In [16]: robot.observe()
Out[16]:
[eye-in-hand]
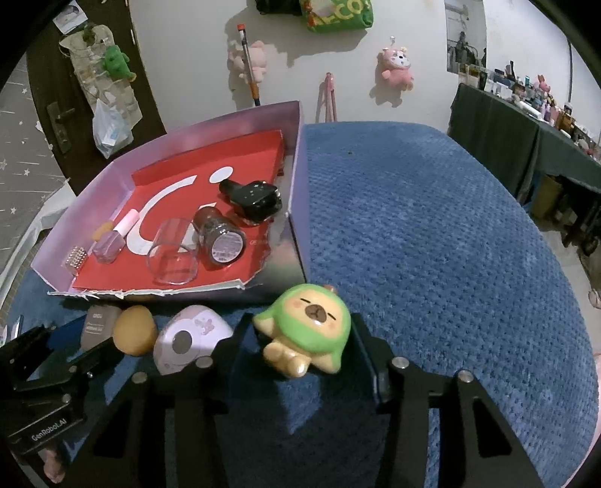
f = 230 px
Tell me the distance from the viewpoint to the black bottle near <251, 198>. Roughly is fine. 7 in
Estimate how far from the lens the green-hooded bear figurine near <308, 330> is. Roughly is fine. 4 in
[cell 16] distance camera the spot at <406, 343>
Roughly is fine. 4 in
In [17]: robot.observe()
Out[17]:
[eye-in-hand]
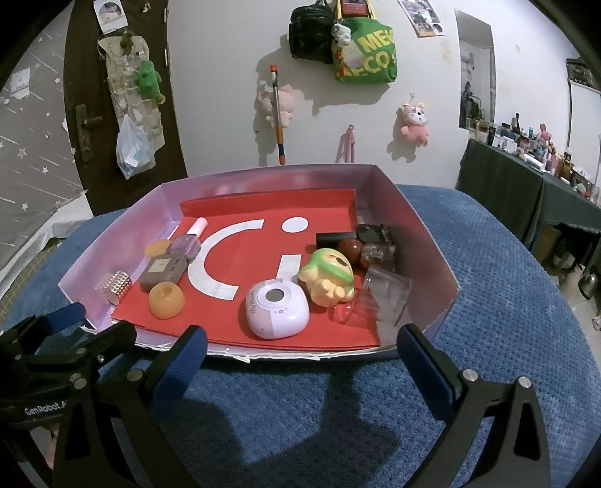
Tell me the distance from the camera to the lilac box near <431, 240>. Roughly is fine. 5 in
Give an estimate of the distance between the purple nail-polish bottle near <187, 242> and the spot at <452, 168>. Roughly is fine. 61 in
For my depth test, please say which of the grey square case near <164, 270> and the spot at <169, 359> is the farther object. The grey square case near <164, 270>
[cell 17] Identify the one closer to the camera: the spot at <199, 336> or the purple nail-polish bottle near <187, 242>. The spot at <199, 336>
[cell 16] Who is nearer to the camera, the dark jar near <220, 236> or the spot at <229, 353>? The spot at <229, 353>
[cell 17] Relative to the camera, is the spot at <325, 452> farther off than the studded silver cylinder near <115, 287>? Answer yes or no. No
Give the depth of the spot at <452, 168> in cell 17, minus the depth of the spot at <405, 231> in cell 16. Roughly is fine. 39 in
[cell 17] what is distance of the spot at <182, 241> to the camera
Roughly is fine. 10 in
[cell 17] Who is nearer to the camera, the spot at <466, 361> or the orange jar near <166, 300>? The spot at <466, 361>
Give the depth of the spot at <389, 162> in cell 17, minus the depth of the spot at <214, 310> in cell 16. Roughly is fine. 42 in
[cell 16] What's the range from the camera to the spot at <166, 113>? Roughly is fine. 41 in
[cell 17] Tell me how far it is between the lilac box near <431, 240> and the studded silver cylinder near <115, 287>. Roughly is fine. 11 in
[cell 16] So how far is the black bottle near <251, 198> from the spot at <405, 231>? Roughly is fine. 5 in
